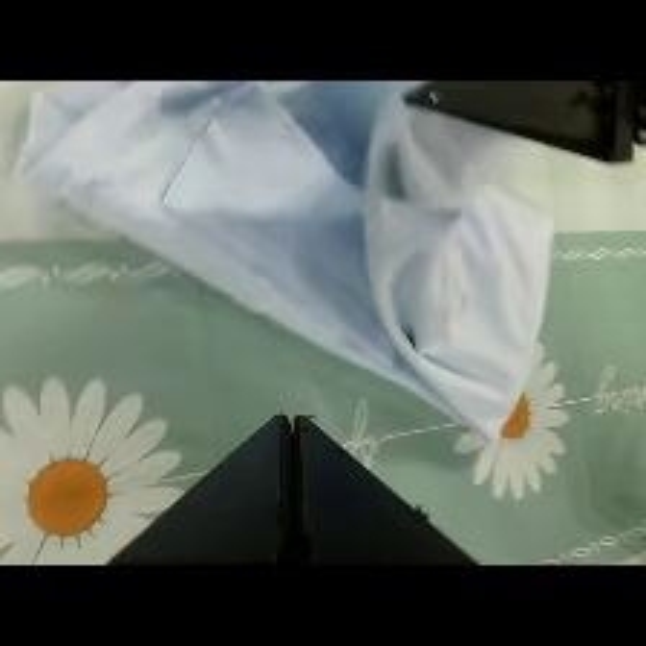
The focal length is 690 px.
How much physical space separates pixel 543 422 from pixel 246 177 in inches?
11.11

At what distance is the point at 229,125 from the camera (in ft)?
1.31

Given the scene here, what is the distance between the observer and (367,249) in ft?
1.42

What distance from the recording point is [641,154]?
59.4 cm

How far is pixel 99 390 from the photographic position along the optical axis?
1.139 feet

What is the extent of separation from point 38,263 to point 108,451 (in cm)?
9.9

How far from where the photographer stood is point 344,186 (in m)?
0.43

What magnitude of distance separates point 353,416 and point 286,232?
0.390ft

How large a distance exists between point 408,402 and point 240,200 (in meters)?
0.17

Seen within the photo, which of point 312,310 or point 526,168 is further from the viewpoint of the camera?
point 526,168

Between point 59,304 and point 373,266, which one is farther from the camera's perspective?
point 373,266

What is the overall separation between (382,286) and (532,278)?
0.14 m

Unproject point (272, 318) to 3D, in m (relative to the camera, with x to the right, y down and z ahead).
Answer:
(-0.017, -0.009, 0.403)

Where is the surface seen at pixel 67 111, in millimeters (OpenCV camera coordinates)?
(-120, -115, 357)

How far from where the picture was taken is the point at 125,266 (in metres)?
0.36

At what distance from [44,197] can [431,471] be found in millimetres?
284

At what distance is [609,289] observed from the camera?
1.839 ft

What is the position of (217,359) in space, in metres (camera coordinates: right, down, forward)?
(-0.046, 0.014, 0.383)

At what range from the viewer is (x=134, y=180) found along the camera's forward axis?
37.0 centimetres

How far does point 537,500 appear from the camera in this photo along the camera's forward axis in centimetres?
49.9

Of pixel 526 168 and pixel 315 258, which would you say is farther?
pixel 526 168
